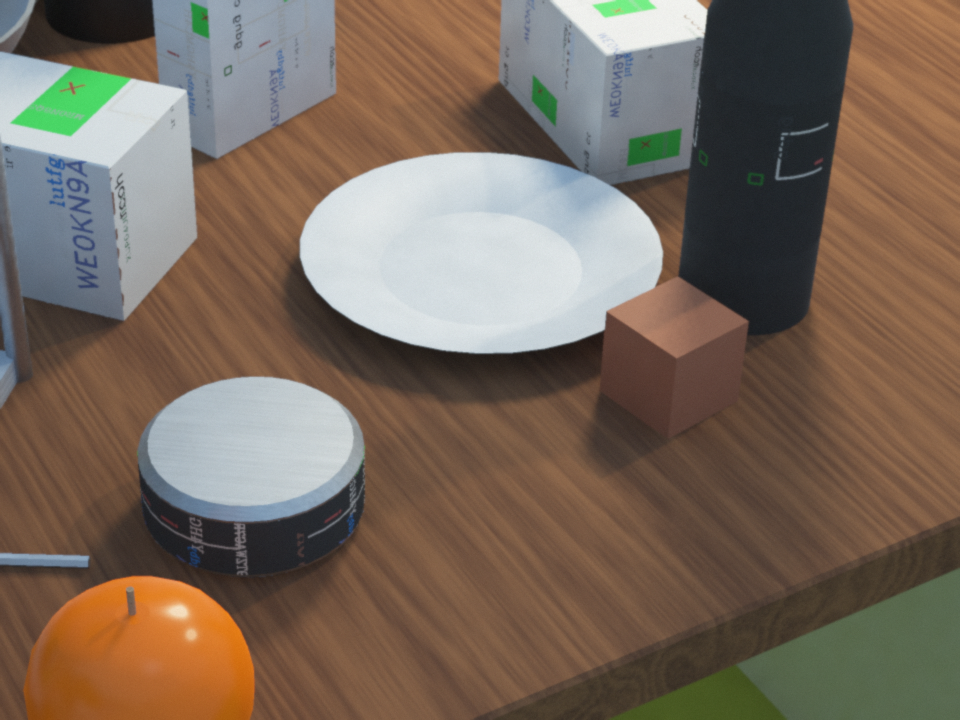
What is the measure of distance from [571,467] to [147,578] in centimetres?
20.9

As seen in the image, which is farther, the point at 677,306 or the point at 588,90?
the point at 588,90

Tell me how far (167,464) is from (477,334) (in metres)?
0.17

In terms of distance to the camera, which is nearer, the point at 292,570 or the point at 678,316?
the point at 292,570

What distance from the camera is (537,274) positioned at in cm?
88.4

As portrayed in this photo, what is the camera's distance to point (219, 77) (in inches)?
37.05

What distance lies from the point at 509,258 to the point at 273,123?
168 mm

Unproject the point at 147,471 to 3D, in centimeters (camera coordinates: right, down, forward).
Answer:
(-12.3, 4.1, 72.2)

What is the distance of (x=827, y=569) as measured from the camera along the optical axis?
29.05 inches

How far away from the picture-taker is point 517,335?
832 mm

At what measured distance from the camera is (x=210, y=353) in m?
0.84

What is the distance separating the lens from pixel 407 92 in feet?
3.36

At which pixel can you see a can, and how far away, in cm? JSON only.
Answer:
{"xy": [252, 476], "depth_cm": 71.8}

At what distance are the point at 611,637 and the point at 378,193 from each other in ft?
0.97

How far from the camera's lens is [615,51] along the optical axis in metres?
0.91

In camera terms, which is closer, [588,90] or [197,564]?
[197,564]

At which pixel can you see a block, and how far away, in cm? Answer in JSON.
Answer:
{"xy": [673, 356], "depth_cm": 77.5}

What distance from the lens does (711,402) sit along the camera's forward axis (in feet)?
2.65

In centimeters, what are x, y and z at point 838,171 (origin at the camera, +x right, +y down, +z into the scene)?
(17.8, -9.4, 97.2)
